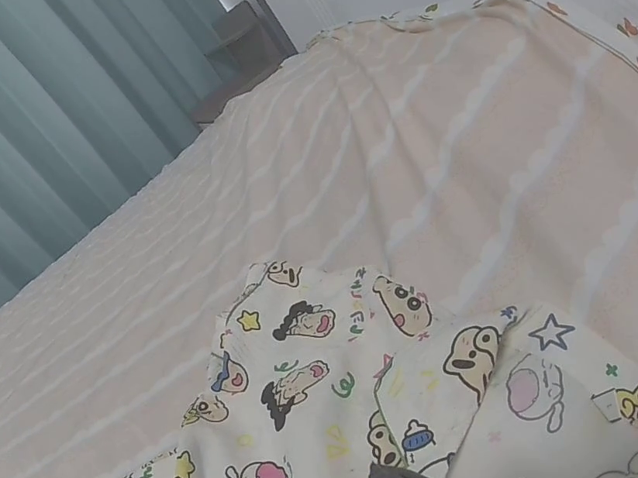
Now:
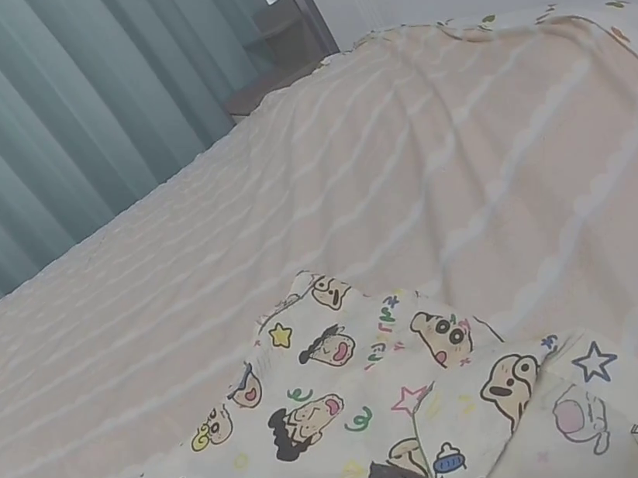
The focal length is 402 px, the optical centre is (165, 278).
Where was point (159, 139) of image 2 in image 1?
[129, 153]
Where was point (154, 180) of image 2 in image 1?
[126, 194]
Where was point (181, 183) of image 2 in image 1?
[149, 194]
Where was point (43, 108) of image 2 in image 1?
[11, 130]
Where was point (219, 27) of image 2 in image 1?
[180, 38]
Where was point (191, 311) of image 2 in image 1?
[156, 320]
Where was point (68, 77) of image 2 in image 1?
[34, 98]
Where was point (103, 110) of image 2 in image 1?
[70, 128]
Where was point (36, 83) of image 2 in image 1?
[3, 106]
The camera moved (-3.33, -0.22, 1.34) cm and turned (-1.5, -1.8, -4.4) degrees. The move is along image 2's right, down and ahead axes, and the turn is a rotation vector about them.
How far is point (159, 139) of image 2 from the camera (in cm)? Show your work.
Match in image 1: (129, 153)
Lens distortion: small
With the camera's turn undone = (129, 153) rotated by (1.5, 1.8, 4.4) degrees = (152, 140)
Shift in x = 152 - 159 = -7 px, too small to triangulate
Estimated depth ≈ 144.8 cm
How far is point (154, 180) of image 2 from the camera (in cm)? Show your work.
Match in image 1: (126, 194)
Lens distortion: small
With the camera's turn undone = (126, 194) rotated by (1.5, 1.8, 4.4) degrees = (145, 181)
Shift in x = 145 - 154 = -9 px, too small to triangulate
Estimated depth ≈ 149.8 cm
